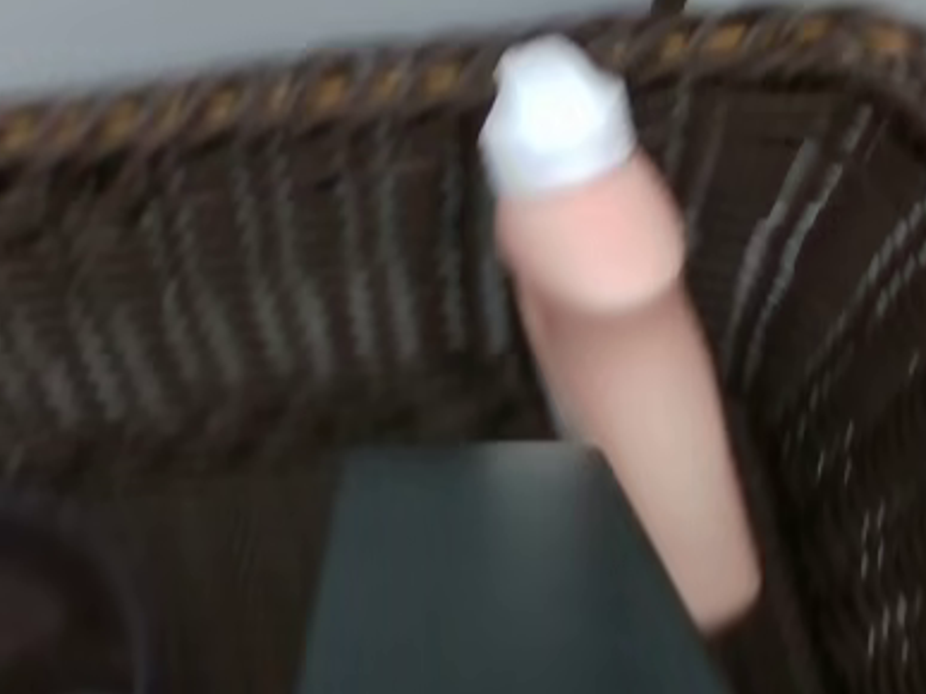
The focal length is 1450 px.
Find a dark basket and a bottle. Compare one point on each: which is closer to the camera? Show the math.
Dark basket: pixel (132, 307), depth ~ 35.9 cm
Bottle: pixel (589, 228), depth ~ 29.9 cm
Depths: 29.9 < 35.9
Closer: bottle
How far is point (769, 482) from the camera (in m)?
0.372
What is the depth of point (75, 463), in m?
0.376
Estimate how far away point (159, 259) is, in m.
0.349
